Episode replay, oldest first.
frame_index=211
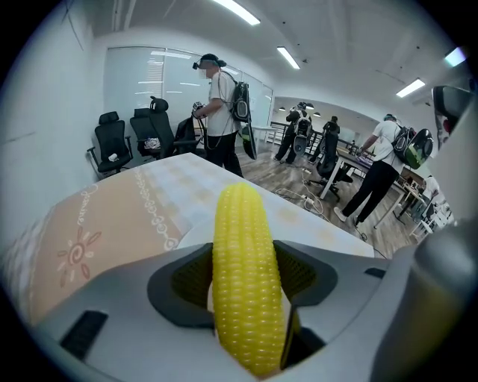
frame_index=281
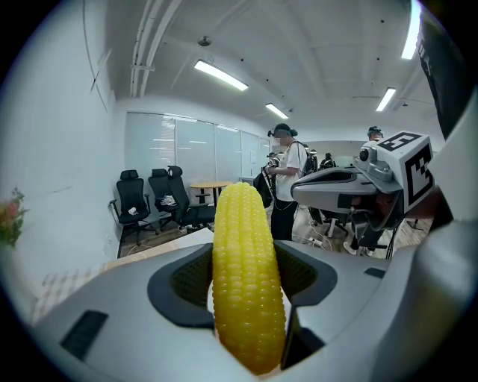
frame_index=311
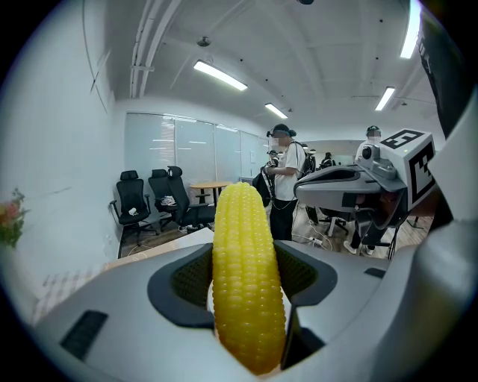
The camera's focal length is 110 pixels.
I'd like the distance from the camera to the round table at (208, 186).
85.3 inches.
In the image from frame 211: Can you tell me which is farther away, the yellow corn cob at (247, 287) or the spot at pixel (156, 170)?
The spot at pixel (156, 170).
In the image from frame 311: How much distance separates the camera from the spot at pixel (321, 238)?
56.8 inches.
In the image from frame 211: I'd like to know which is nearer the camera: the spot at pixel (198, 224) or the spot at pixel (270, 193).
The spot at pixel (198, 224).
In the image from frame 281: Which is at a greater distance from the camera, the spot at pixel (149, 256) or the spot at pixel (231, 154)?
The spot at pixel (231, 154).
